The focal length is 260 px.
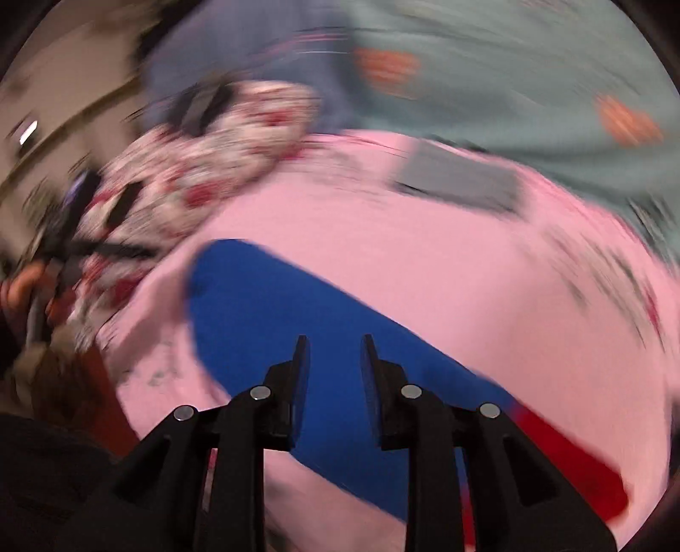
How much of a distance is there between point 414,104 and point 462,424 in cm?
69.1

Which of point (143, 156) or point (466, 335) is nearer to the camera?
point (466, 335)

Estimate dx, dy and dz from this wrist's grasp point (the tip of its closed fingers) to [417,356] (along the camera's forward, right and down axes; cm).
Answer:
(11.1, 7.8, 4.1)

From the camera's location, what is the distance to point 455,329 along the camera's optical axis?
0.268 meters

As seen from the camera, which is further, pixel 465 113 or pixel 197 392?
pixel 465 113

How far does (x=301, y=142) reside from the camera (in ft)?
2.081

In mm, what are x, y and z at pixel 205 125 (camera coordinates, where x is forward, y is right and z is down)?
(527, -338, -390)

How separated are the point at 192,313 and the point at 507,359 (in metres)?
0.397

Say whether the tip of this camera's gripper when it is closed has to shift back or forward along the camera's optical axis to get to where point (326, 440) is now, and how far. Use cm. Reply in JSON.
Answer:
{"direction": "forward", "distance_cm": 7.3}

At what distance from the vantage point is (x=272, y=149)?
21.86 inches

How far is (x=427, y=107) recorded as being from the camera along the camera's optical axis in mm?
517

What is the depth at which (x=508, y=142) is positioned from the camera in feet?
1.415

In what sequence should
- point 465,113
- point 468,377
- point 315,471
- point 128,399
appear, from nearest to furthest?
1. point 315,471
2. point 468,377
3. point 128,399
4. point 465,113

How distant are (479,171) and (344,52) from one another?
434mm

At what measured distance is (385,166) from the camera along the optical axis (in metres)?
0.513

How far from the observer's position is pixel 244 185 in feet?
1.803

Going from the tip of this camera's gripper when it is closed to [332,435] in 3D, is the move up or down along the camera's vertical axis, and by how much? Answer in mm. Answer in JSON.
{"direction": "down", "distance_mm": 106}

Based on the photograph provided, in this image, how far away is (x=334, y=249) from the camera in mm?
382

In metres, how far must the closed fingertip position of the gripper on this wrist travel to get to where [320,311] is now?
0.167

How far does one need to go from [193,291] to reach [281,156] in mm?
424

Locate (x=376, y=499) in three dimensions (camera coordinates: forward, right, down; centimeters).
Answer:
(15.8, 3.4, 18.8)

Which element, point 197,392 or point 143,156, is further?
point 143,156

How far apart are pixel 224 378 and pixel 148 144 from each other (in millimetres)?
758

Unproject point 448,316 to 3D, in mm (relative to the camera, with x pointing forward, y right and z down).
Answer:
(280, 130, 46)

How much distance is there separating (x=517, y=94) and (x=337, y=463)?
688mm

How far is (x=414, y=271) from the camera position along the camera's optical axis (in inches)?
13.05

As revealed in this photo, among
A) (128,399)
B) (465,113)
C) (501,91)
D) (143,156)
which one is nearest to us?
(128,399)
